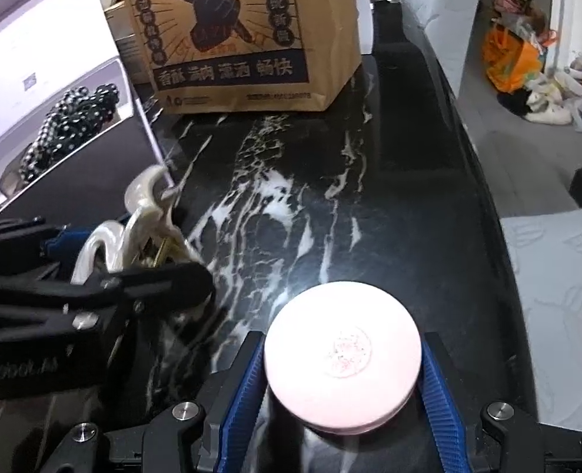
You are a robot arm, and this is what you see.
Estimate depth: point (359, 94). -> The camera is 25.5 centimetres from point (359, 94).
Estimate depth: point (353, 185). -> The camera is 19.0 centimetres from point (353, 185).
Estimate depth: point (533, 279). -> The camera is 39.5 centimetres from point (533, 279).
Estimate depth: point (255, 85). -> The camera is 24.5 centimetres from point (255, 85).
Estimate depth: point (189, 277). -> The camera is 14.1 centimetres from point (189, 277).
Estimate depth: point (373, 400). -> The camera is 9.4 centimetres from point (373, 400).
